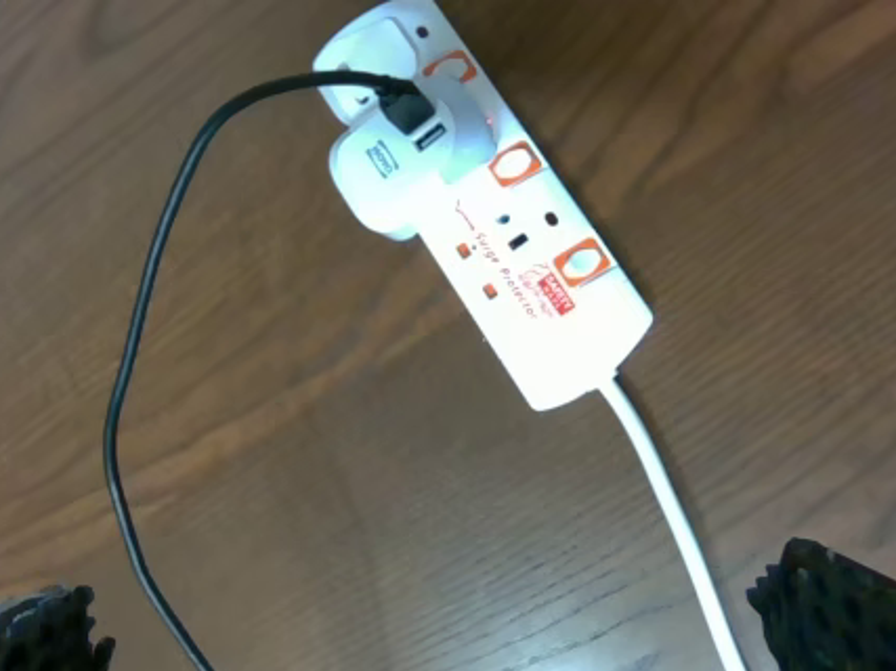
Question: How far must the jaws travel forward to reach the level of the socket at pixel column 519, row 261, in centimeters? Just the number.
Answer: 22.5

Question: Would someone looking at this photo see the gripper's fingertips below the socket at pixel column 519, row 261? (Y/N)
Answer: Y

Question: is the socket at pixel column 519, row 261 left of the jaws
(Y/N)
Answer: N

